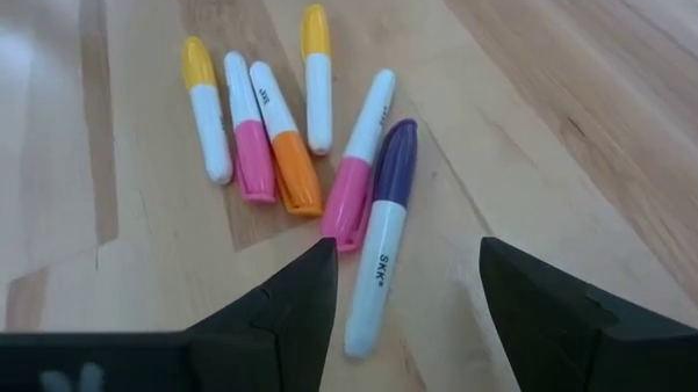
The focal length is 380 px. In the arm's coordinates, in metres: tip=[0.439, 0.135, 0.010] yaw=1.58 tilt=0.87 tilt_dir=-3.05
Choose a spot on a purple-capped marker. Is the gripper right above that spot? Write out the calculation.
Purple-capped marker: pixel (380, 236)
Where the gripper would land: (409, 272)
Error right in the image ≈ -0.010 m
Error up in the image ≈ 0.010 m
Image right, in the arm's axes = (cos(yaw), sin(yaw)) = (cos(1.58), sin(1.58)) = (-0.009, 1.000)
Image up, in the arm's axes = (-sin(yaw), cos(yaw)) = (-1.000, -0.009)
Move = error right * image right + error up * image up = -0.010 * (-0.009, 1.000) + 0.010 * (-1.000, -0.009) = (-0.010, -0.010) m
New position = tip + move = (0.439, 0.135) + (-0.010, -0.010) = (0.429, 0.125) m
Length of the move = sqrt((-0.010)^2 + (-0.010)^2) = 0.014 m
Lined up (within 0.02 m)? 0.014 < 0.02, so yes
